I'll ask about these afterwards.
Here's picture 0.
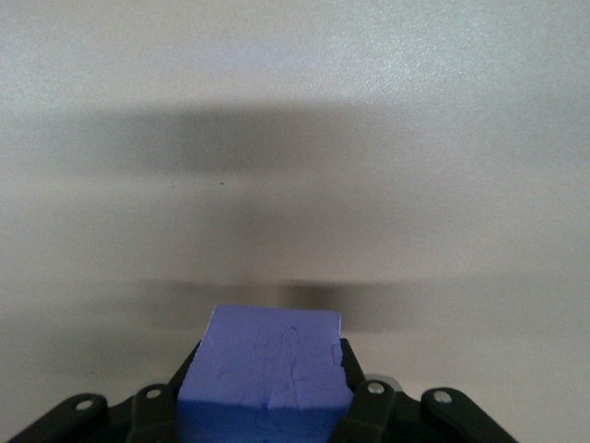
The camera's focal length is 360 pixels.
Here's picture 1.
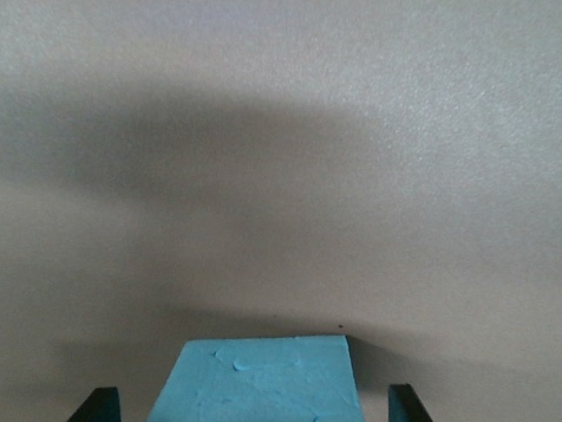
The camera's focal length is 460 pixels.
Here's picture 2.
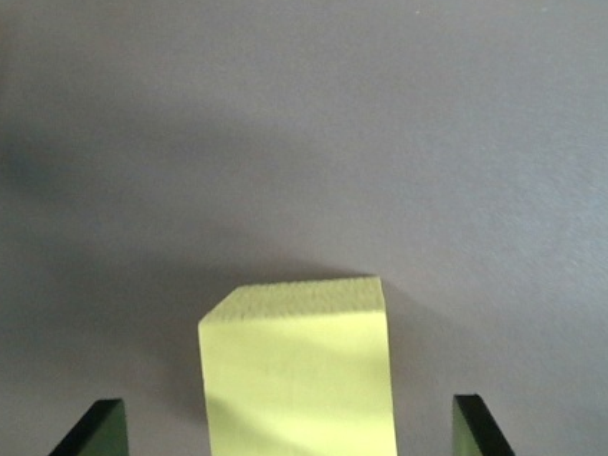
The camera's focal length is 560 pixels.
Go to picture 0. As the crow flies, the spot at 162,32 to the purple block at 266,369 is 15 centimetres.
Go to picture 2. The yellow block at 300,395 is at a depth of 18 centimetres.
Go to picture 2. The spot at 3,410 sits 25 centimetres from the camera.
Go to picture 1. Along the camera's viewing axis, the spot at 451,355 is 17 centimetres out.
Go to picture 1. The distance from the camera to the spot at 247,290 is 17 centimetres.
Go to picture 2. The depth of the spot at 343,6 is 22 centimetres.
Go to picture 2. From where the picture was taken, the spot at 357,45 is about 22 centimetres away.
